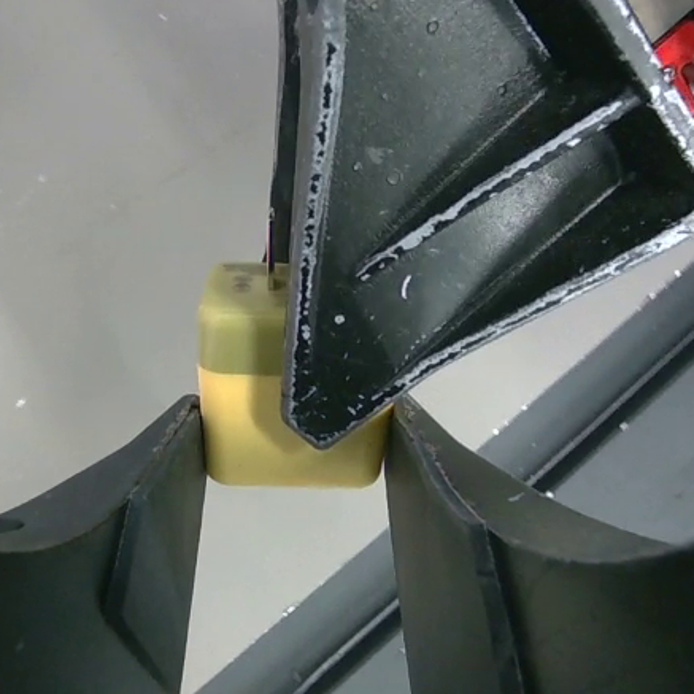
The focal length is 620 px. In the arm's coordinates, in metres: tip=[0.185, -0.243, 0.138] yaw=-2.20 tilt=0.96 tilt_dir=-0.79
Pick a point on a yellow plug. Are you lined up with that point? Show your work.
Yellow plug: pixel (253, 450)
Going straight down, the gripper lands at: (234, 392)
Error right in the image ~ -0.012 m (as if seen from straight overhead; perspective puts the point's pixel right of the landing spot)
Error up in the image ~ -0.007 m
Image right, in the arm's axes = (cos(yaw), sin(yaw)) = (cos(-2.20), sin(-2.20)) = (-0.589, -0.808)
Image up, in the arm's axes = (-sin(yaw), cos(yaw)) = (0.808, -0.589)
Move = error right * image right + error up * image up = -0.012 * (-0.589, -0.808) + (-0.007) * (0.808, -0.589) = (0.001, 0.014) m
New position = tip + move = (0.185, -0.243) + (0.001, 0.014) = (0.186, -0.229) m
Distance to move = sqrt(0.001**2 + 0.014**2) = 0.014 m
Lined up (within 0.02 m)? 0.014 < 0.02, so yes
